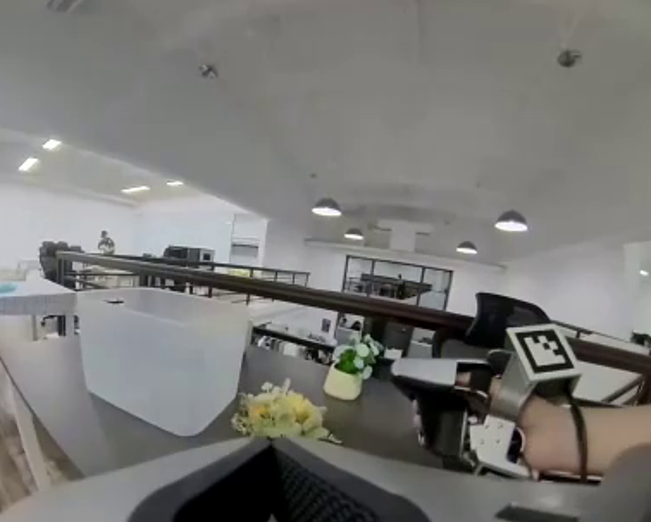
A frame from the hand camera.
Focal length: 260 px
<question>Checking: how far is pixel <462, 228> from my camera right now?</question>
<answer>6.6m.</answer>
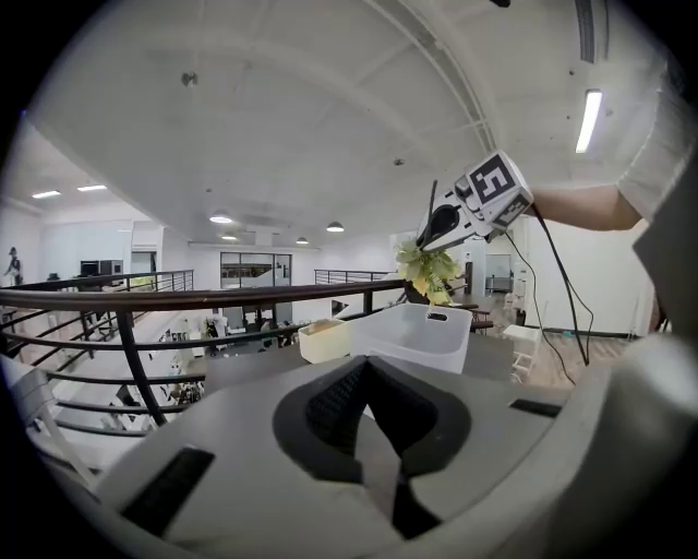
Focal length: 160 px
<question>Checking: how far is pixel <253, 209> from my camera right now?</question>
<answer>4.9m.</answer>
